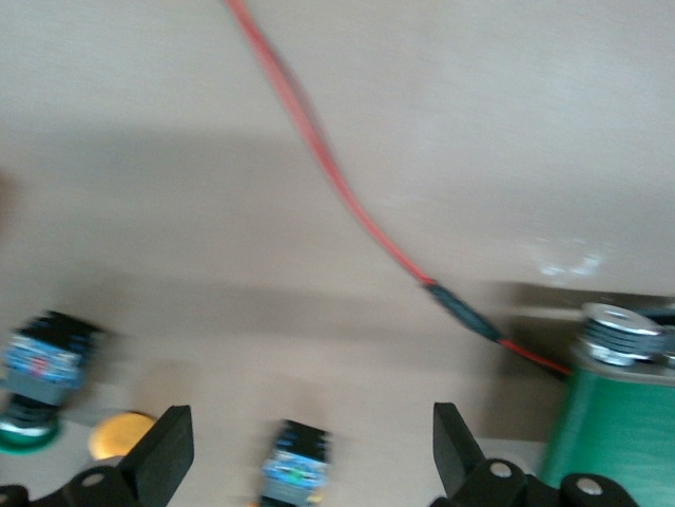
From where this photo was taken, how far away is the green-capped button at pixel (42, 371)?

That's 0.230 m.

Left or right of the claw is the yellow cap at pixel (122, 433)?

Left.

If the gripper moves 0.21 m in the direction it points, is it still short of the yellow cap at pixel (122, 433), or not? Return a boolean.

false

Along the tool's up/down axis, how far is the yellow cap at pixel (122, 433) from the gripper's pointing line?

Should be 0.055 m down.

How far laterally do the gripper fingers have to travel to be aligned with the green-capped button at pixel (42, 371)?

Roughly 0.159 m to the left for the green-capped button at pixel (42, 371).

